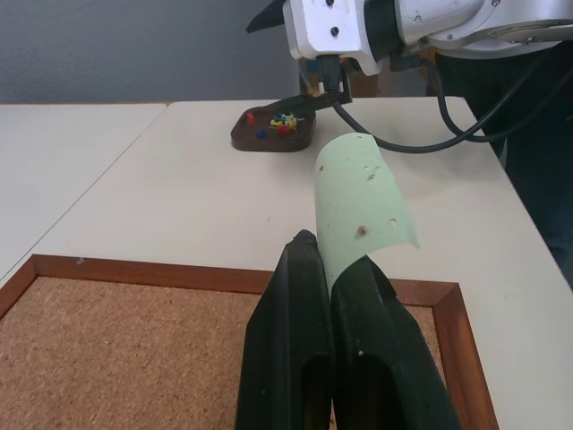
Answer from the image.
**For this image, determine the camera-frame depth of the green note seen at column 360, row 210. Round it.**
8 cm.

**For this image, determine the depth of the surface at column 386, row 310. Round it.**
6 cm.

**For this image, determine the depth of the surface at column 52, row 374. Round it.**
20 cm.

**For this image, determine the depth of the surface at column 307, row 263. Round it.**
7 cm.

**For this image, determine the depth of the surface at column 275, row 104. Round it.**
34 cm.

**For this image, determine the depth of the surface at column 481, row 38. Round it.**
24 cm.

